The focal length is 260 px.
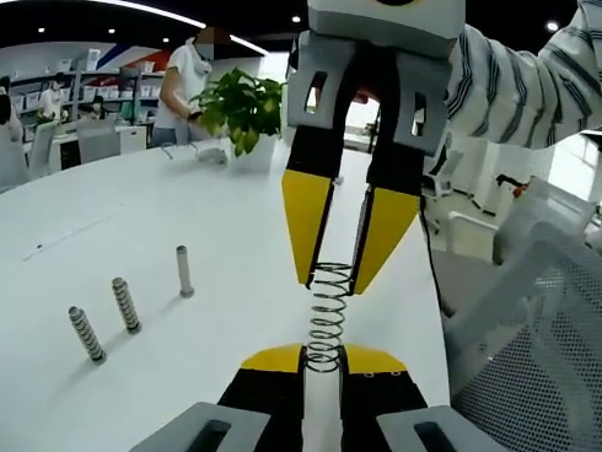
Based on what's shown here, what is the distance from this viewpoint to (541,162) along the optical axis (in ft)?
8.536

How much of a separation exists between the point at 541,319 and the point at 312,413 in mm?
214

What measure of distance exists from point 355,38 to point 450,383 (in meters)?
0.312

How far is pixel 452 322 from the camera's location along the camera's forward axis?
0.252 metres

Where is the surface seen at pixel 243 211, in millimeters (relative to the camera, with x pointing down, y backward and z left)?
(-28, -506, 113)

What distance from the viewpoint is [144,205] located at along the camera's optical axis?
472 mm

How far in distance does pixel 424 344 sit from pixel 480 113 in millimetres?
238

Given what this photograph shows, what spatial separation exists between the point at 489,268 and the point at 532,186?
54.7 cm

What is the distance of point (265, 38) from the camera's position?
457.0 centimetres

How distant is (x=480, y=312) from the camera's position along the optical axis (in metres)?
0.221

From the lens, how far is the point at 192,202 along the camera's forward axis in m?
0.523

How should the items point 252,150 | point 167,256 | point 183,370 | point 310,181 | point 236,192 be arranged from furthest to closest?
point 252,150 > point 236,192 > point 167,256 > point 183,370 > point 310,181

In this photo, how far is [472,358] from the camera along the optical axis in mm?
202

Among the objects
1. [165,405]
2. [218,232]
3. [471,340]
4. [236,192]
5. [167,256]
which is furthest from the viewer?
[236,192]

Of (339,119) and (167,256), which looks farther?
(167,256)

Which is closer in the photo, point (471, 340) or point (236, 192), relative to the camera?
point (471, 340)

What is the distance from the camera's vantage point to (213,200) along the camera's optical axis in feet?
1.779

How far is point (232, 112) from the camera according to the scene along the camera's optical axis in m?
0.689

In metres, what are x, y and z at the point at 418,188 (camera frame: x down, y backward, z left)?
(-0.016, -0.103, -0.050)

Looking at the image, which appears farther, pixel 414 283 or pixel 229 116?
pixel 229 116

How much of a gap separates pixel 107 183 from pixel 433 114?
2.543ft

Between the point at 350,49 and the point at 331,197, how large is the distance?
7.8 centimetres

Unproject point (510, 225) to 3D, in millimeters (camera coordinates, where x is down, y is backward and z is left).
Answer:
(-3, -916, -960)
